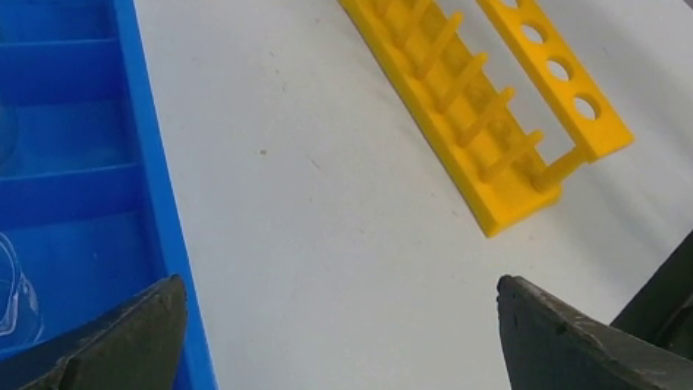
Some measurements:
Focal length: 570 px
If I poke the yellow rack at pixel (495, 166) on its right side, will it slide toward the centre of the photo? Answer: yes
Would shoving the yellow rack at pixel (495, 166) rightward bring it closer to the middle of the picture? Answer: no
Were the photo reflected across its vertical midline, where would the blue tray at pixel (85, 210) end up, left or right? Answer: right
